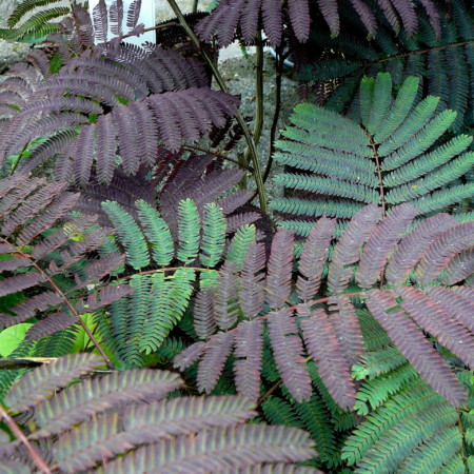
Would a ruler show the fern-like leaf located at (50,379) as wider than 1.2 inches? Return a boolean. False
What's the depth of the green leaflet located at (129,235) in this frame? No need to be exact. Use a full sentence. The estimated depth of the green leaflet located at (129,235) from the camera is 27 inches.
Compute the norm of the vector from the green leaflet located at (129,235) to the thin branch located at (277,107). No need to be exact. Use a full sentence. As the crow flies, the green leaflet located at (129,235) to the thin branch located at (277,107) is 14 inches.
